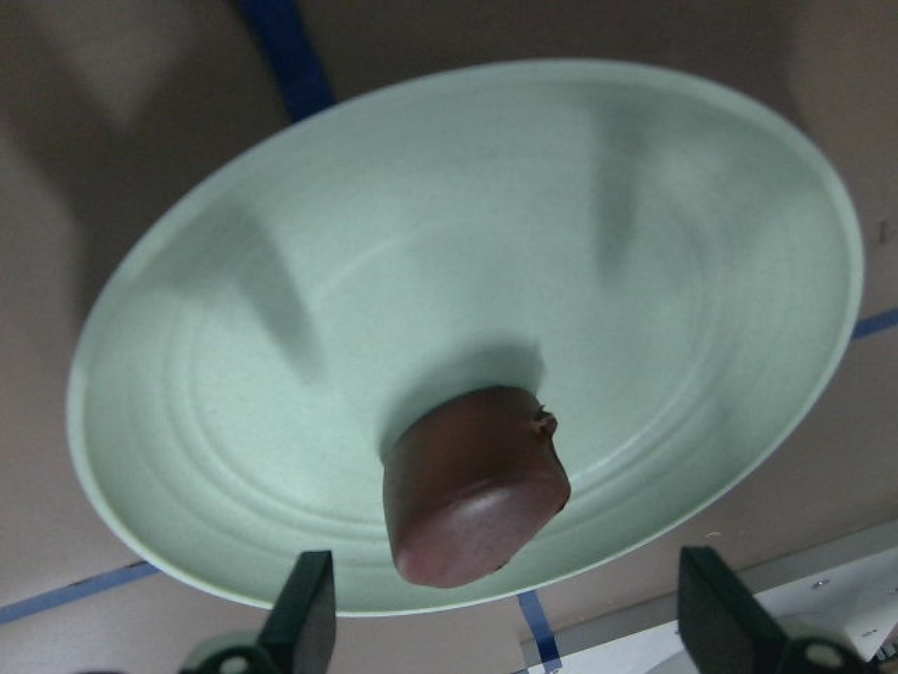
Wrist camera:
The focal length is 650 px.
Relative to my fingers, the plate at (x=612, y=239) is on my right.
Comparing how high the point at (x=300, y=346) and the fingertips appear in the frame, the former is higher.
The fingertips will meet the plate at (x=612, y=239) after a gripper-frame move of 2.7 cm to the right, 8.2 cm up and 1.0 cm forward.
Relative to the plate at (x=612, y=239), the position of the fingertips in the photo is lower.
